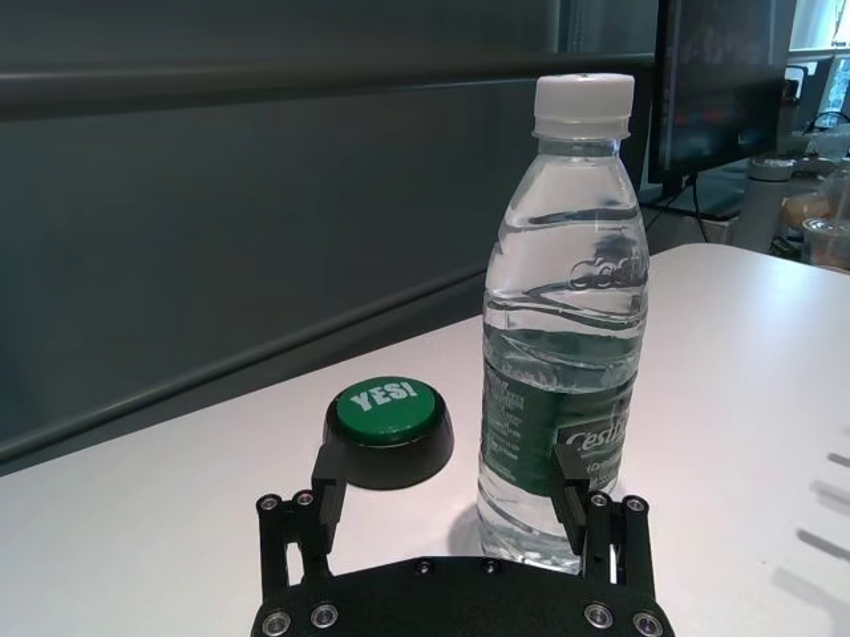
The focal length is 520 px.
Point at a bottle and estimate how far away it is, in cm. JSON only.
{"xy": [565, 333], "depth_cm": 17.9}
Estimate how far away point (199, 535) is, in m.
0.285
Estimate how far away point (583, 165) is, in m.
0.167
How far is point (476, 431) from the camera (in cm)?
35.9
